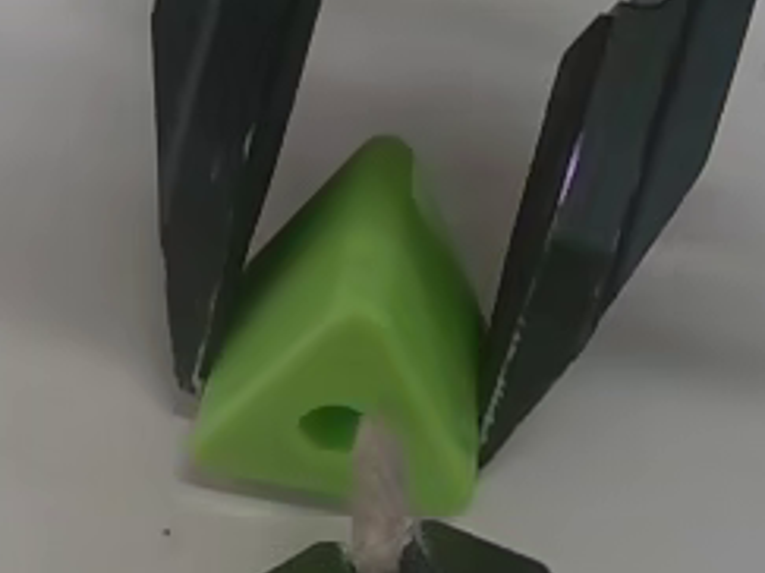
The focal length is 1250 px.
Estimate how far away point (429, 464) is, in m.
0.13
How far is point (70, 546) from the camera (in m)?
0.13
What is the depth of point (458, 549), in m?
0.09
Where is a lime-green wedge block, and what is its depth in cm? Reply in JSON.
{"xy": [351, 341], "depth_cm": 12.5}
